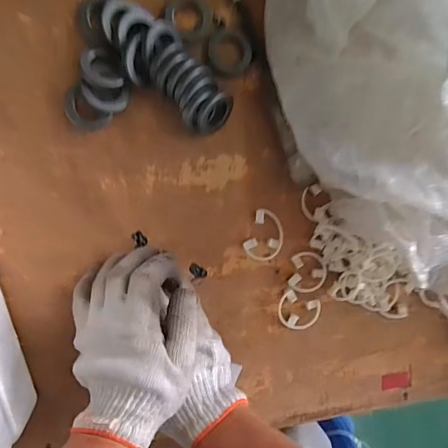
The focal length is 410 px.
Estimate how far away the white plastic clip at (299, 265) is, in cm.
43.2
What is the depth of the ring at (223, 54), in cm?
38.9
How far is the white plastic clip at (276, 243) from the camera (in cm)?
42.1
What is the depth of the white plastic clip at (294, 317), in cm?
43.8
